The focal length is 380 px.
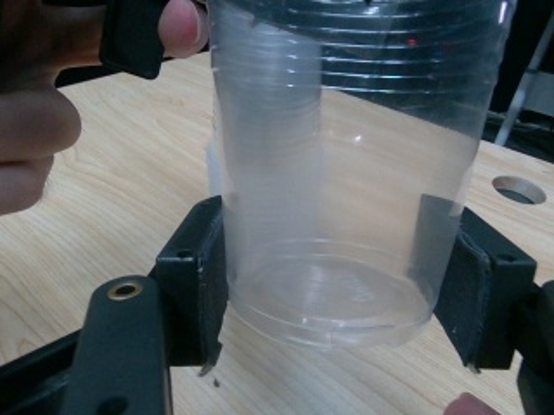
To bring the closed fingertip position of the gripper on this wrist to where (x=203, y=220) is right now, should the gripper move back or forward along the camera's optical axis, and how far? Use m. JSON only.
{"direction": "back", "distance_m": 0.025}

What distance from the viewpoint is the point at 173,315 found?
7.4cm

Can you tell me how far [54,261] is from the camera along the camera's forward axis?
272 mm

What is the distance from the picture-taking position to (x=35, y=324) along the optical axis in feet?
0.76

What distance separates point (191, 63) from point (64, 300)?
48.9 cm

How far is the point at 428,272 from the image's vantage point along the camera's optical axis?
8.0cm

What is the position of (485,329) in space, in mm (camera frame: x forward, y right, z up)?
(73, 42, -24)

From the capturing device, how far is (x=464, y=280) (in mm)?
78

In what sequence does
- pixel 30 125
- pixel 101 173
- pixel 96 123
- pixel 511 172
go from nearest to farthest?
pixel 30 125
pixel 101 173
pixel 511 172
pixel 96 123

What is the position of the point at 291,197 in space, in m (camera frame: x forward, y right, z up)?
(0.073, 0.003, 0.002)

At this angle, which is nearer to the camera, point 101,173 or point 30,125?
point 30,125

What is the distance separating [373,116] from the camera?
0.07 m

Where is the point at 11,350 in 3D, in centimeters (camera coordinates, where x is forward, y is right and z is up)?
(21.9, -15.2, -8.2)

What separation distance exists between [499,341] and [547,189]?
0.38 metres

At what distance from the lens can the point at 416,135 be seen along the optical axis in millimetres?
66

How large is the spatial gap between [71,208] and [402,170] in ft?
1.04

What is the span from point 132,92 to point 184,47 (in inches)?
17.97

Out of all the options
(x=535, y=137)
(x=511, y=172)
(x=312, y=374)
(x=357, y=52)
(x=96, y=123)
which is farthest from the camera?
(x=535, y=137)

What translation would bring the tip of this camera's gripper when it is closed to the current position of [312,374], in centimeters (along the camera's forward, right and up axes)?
(10.0, 0.8, -8.8)

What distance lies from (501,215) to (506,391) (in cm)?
17.7

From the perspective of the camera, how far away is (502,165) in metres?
0.40

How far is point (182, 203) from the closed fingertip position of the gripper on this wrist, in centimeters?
23.9

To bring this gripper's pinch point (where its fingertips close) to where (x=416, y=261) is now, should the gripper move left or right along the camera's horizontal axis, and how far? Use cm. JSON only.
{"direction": "right", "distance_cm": 1.7}

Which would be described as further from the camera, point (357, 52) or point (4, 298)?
point (4, 298)

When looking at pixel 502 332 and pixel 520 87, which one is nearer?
pixel 502 332

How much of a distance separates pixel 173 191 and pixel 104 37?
0.24 meters

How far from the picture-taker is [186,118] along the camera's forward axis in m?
0.47
